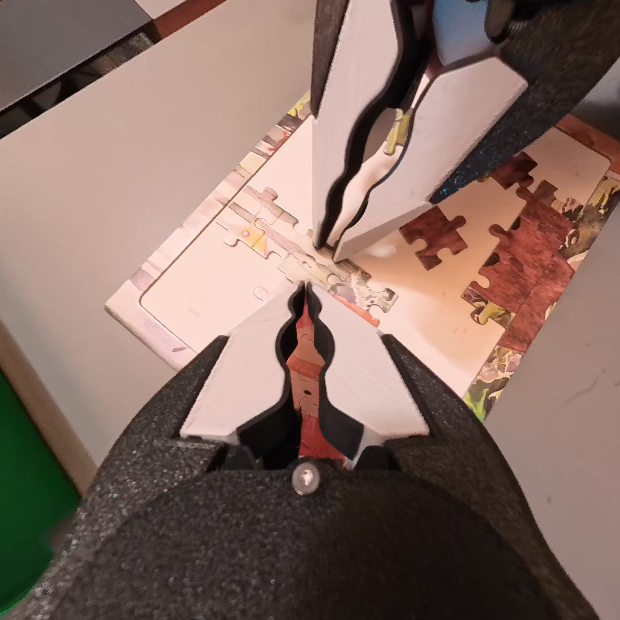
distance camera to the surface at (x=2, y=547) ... 10 cm
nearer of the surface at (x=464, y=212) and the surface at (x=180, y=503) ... the surface at (x=180, y=503)
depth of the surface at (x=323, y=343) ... 11 cm
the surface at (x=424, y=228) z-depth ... 17 cm
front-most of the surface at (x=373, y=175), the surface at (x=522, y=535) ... the surface at (x=522, y=535)
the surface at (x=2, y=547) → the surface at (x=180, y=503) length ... 12 cm
